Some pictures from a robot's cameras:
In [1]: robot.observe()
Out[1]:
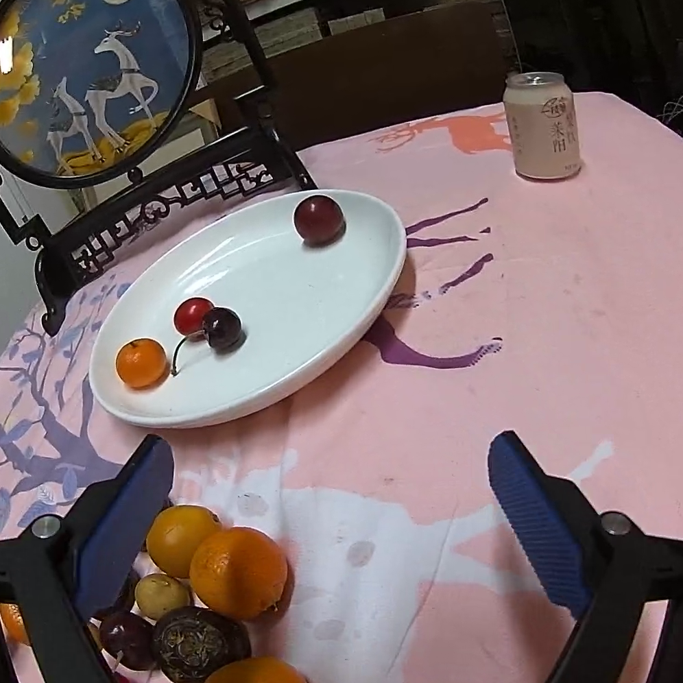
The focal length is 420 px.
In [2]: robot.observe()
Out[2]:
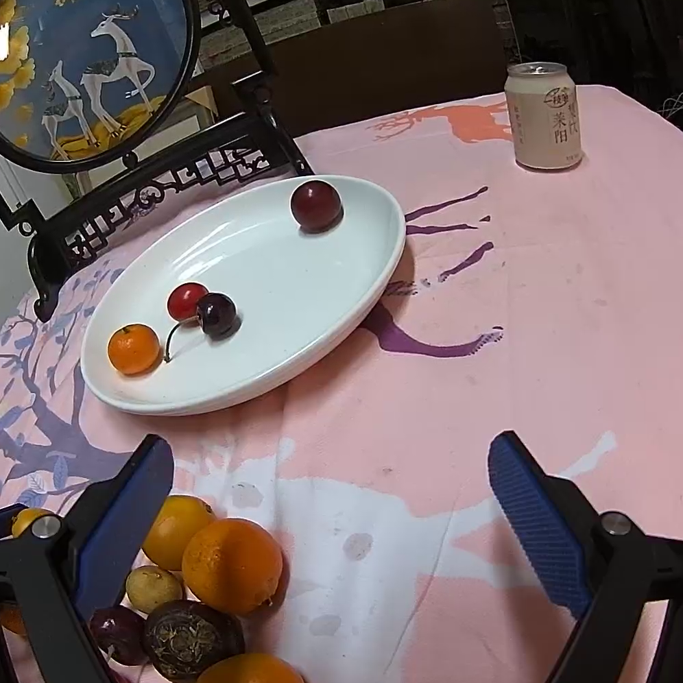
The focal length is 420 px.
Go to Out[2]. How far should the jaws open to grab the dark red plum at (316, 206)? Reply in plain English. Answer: The estimated width of the dark red plum at (316, 206) is 1.6 inches.
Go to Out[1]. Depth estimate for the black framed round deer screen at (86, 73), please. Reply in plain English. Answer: The black framed round deer screen at (86, 73) lies at roughly 14.7 inches from the camera.
